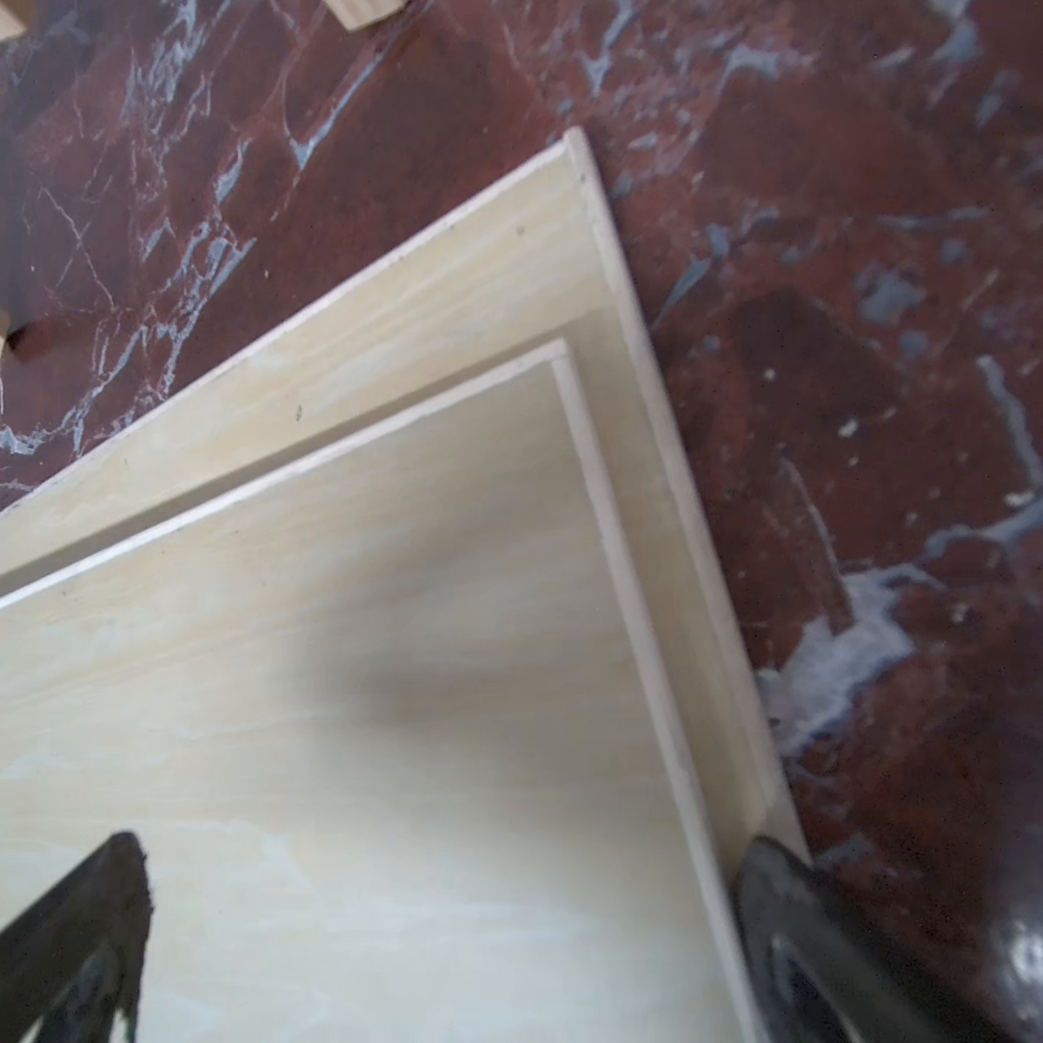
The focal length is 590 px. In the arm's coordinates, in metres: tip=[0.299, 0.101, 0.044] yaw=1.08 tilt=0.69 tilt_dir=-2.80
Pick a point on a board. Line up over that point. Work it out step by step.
Board: pixel (346, 686)
Spot straight below the gripper: (504, 797)
Error right in the picture ~ -0.039 m
Error up in the picture ~ 0.015 m
Picture right, in the arm's axes = (cos(yaw), sin(yaw)) = (cos(1.08), sin(1.08)) = (0.471, 0.882)
Picture up, in the arm's axes = (-sin(yaw), cos(yaw)) = (-0.882, 0.471)
Move = error right * picture right + error up * picture up = -0.039 * (0.471, 0.882) + 0.015 * (-0.882, 0.471) = (-0.032, -0.027) m
Target = tip + move = (0.299, 0.101) + (-0.032, -0.027) = (0.267, 0.074) m
Length of the move = sqrt((-0.032)**2 + (-0.027)**2) = 0.042 m
Lined up before moving (within 0.02 m)? 0.042 >= 0.02, so no
